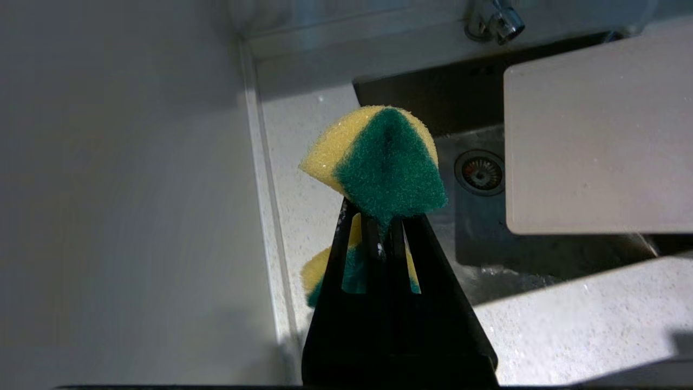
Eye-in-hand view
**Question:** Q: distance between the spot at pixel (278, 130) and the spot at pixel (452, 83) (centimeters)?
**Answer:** 35.0 cm

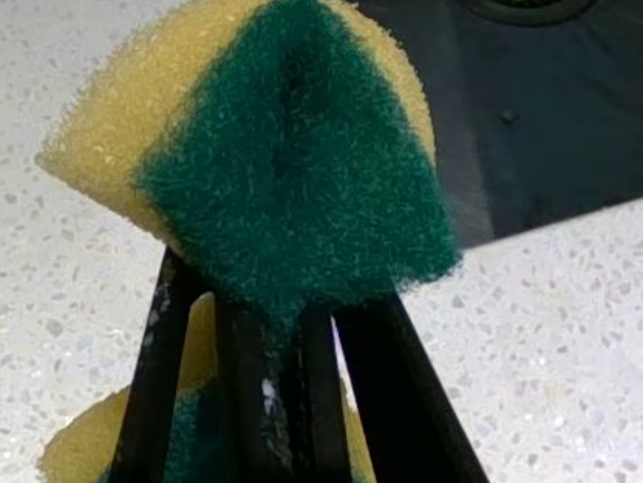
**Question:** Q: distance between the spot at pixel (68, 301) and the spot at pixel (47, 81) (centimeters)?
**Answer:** 9.3 cm

